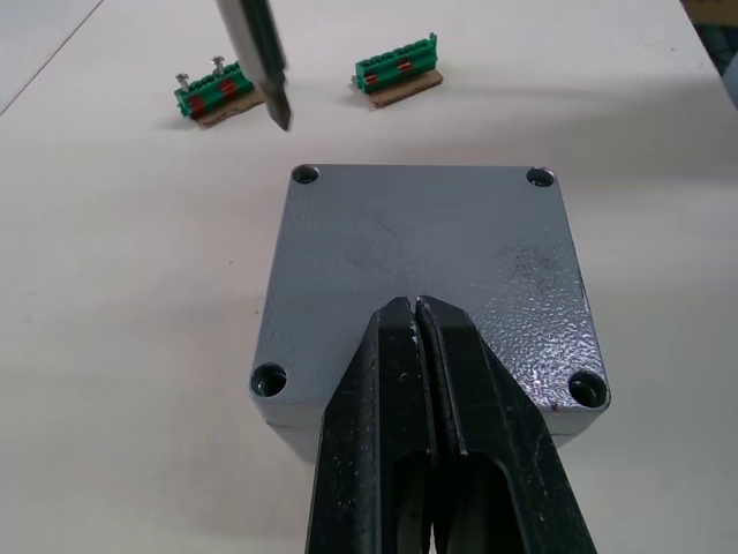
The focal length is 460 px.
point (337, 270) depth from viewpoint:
11.2 cm.
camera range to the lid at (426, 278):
10.9 cm.
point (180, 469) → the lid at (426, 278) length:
10.0 cm.
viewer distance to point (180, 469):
14.2 cm.
